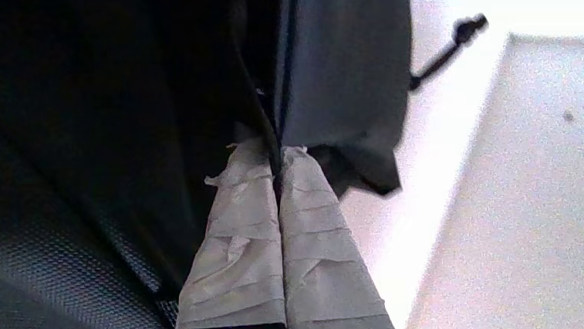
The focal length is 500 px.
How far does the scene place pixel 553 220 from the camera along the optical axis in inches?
25.72

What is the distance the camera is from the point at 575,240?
24.94 inches

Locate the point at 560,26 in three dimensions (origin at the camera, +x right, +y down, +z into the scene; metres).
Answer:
(0.352, -0.182, 0.724)

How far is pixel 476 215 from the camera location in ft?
2.296

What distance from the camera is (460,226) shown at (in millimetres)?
703

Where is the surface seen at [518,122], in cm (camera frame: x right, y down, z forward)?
(29.7, -5.5, 71.8)

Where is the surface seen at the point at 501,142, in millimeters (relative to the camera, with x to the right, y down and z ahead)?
(276, -28, 718)

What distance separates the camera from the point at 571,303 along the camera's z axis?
608 mm

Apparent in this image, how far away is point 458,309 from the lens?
66.5 centimetres

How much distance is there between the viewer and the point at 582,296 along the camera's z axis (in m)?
0.606

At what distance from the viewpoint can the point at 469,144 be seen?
0.734m

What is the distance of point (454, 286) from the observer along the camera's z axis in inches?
26.68
